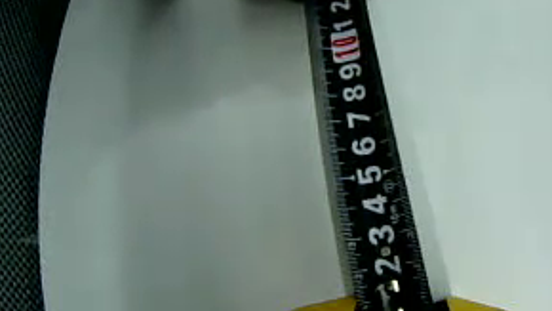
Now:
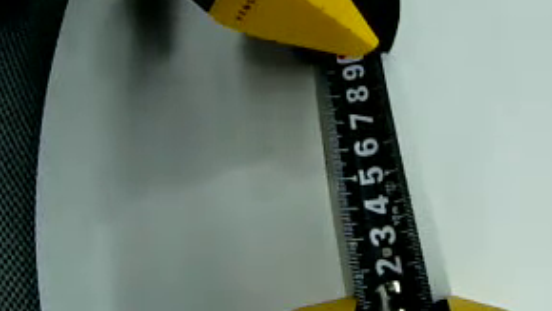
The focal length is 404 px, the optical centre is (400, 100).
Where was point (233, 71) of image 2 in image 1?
[231, 12]
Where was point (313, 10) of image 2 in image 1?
out of view
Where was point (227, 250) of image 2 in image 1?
[216, 170]
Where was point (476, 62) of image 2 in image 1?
out of view
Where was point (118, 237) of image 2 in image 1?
[116, 166]
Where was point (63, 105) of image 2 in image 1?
[72, 54]
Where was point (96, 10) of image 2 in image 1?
out of view
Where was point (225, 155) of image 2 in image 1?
[220, 84]
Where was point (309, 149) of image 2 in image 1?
[297, 75]
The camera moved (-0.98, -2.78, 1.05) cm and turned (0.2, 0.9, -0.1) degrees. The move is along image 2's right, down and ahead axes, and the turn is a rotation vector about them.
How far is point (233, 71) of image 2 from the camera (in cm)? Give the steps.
Same point in image 1: (231, 12)
Lens distortion: too large to triangulate
Depth ~ 16.1 cm
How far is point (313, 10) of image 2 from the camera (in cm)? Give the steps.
Same point in image 1: out of view, so can't triangulate
Depth ~ 11.0 cm
